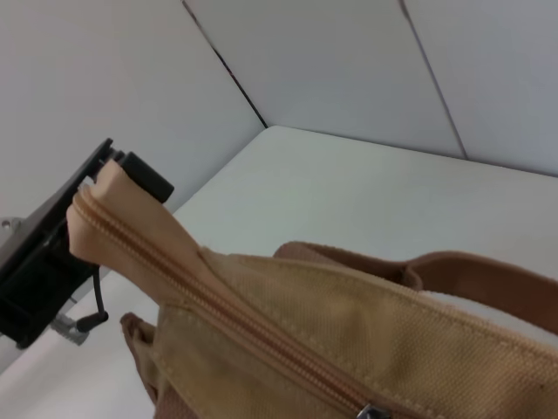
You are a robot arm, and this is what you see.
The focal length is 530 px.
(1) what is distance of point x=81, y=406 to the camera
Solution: The estimated depth of point x=81, y=406 from the camera is 59.6 cm.
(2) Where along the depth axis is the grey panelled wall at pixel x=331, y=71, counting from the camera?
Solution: Measured from the camera, the grey panelled wall at pixel x=331, y=71 is 60.0 cm away.
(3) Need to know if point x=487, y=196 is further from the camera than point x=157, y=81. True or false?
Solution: False
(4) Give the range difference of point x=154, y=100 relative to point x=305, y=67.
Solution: Measured from the camera, point x=154, y=100 sits behind point x=305, y=67 by 13.3 cm.
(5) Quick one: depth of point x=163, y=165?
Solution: The camera depth at point x=163, y=165 is 80.4 cm.
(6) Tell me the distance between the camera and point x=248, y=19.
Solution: Looking through the camera, point x=248, y=19 is about 65.2 cm away.
